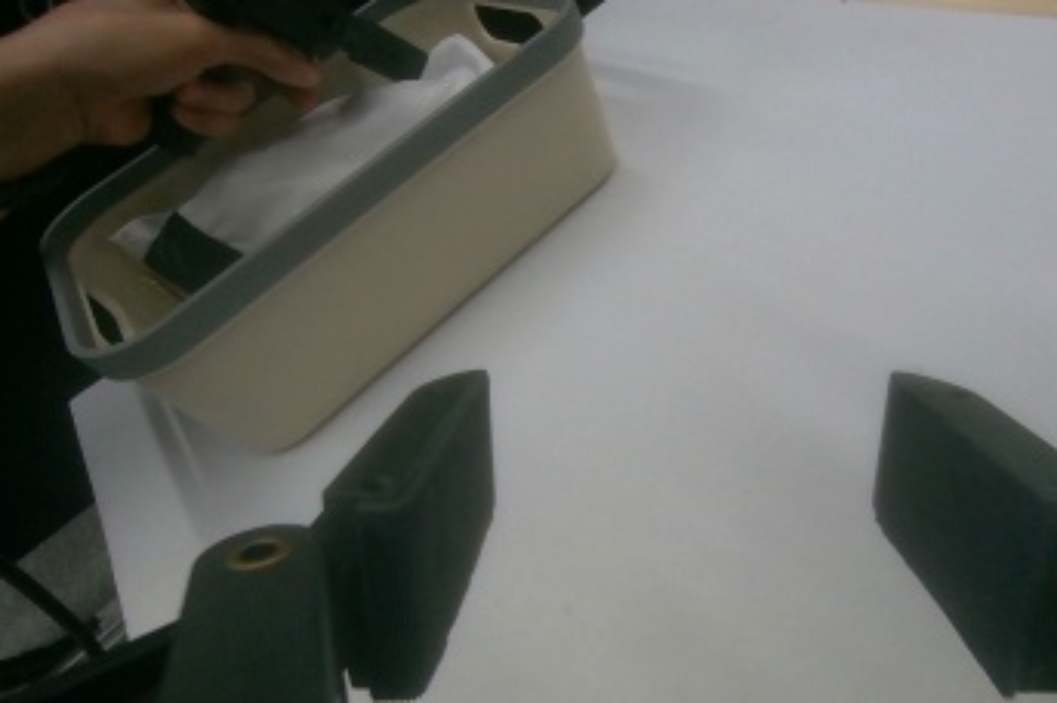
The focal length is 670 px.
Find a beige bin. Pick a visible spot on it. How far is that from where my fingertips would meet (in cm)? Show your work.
Where the fingertips would meet: at (677, 409), depth ≈ 11.2 cm
Beige bin: at (260, 349), depth ≈ 27.7 cm
Forward = object depth − fingertip depth = 27.7 − 11.2 = 16.5 cm
Right of the fingertips ≈ -16.0 cm
Down from the fingertips ≈ -1.5 cm
Distance = √(forward² + right² + down²) = √(16.5² + (-16.0)² + (-1.5)²) = 23.0 cm
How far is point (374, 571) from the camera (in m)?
0.07
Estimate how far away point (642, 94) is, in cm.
41.7
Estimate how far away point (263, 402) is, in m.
0.29
